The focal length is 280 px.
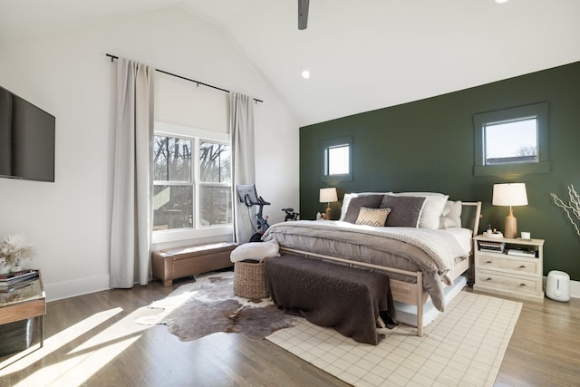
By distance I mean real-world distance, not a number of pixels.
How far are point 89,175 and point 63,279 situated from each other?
1.20m

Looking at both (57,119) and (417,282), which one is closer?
(417,282)

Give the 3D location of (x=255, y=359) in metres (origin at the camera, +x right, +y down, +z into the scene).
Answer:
(-0.25, 1.17, 1.97)

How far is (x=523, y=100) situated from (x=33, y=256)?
5880 millimetres

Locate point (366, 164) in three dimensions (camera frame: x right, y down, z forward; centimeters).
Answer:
(138, -52, 504)

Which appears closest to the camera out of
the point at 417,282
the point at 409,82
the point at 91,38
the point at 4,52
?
the point at 417,282

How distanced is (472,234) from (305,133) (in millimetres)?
3648

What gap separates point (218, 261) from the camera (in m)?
4.08

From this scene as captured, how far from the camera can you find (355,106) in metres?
5.03

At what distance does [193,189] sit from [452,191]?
389 centimetres

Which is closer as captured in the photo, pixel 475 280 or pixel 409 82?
pixel 475 280

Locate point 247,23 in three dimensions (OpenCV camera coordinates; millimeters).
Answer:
(-670, -2709, 4441)

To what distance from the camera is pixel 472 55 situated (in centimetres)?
351

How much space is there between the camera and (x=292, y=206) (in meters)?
5.99

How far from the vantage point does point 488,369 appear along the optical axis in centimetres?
185

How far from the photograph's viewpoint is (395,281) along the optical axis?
2406mm

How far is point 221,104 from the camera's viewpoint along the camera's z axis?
4.71m

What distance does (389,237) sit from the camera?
2518 mm

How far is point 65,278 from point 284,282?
8.20 feet

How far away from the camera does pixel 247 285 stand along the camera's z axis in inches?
121

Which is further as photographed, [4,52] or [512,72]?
[512,72]

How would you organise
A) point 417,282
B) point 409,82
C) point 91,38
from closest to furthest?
point 417,282 < point 91,38 < point 409,82

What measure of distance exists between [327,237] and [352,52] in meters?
2.89
